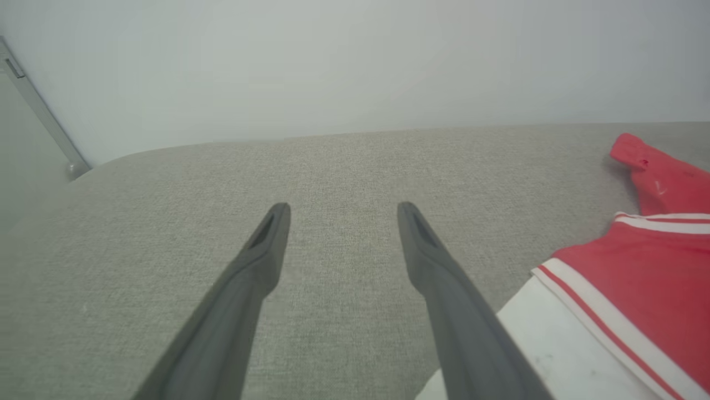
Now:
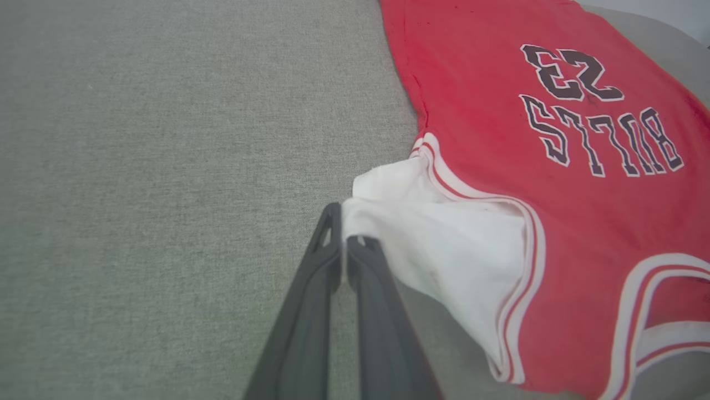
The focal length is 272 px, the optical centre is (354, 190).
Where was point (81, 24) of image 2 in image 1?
[116, 213]
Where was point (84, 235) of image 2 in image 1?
out of view
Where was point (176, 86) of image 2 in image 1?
[166, 312]
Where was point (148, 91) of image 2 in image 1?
[136, 319]
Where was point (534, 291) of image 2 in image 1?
out of view
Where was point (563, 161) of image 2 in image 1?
out of view
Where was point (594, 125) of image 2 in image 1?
out of view
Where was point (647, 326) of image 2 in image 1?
out of view
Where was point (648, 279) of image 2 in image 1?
out of view
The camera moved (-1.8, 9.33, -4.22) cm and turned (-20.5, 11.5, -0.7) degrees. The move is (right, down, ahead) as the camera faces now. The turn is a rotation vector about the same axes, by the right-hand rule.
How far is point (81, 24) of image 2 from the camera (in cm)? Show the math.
Same point in image 1: (116, 213)
Lens distortion: too large to triangulate
Estimated depth ≈ 23.4 cm
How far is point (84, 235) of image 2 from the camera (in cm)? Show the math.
Same point in image 1: out of view, so can't triangulate
Estimated depth ≈ 13.9 cm
